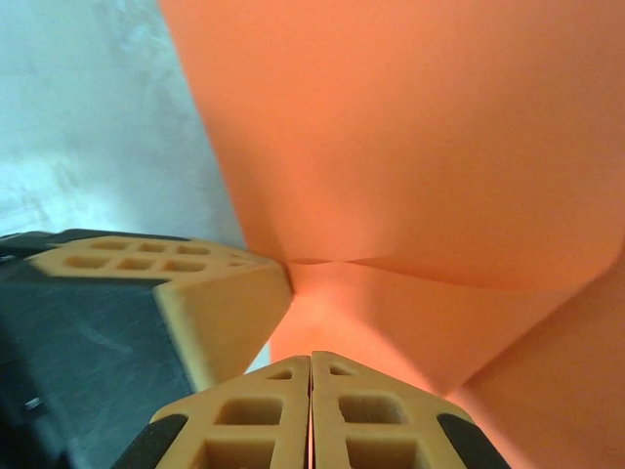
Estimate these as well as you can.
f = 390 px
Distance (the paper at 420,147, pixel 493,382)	0.054 m.
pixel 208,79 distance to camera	0.107 m.
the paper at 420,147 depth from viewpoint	0.075 m.
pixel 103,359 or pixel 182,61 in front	Pixel 103,359.
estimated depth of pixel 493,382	0.084 m.
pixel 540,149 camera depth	0.062 m.
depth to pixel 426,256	0.084 m.
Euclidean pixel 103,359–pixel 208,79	0.077 m.
